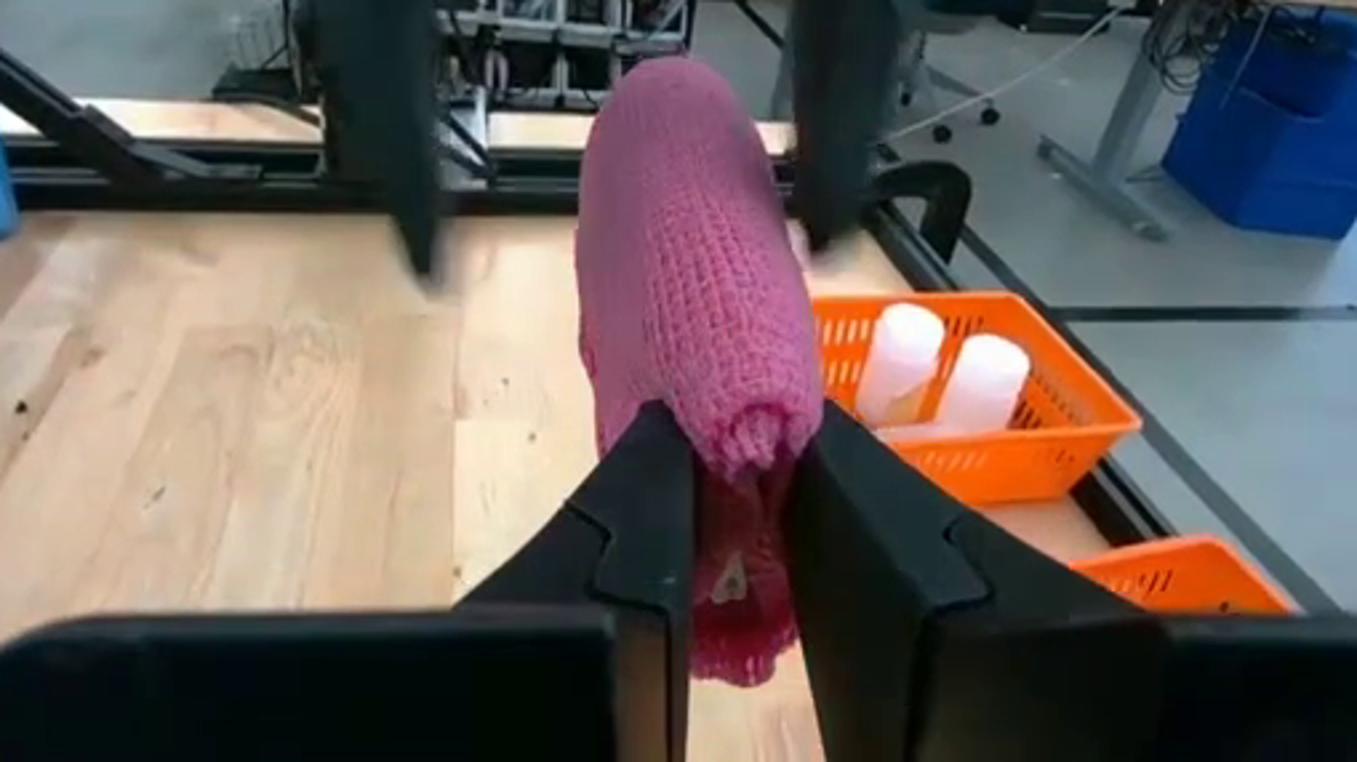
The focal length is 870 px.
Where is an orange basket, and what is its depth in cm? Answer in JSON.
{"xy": [1019, 464], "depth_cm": 39.7}
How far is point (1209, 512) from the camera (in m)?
1.700
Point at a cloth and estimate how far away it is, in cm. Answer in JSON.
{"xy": [691, 294], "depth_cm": 10.9}
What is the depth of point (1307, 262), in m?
2.672
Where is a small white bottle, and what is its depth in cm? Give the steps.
Pixel: (899, 371)
Edges: (866, 358), (931, 376)
Span in the image = √((931 - 866)² + (376 - 358)²) = 67 px
Real span ≈ 3.3 cm
Distance = focal length × real span / span in the image = 870 × 3.3 / 67 = 42.9 cm
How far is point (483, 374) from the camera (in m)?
0.458
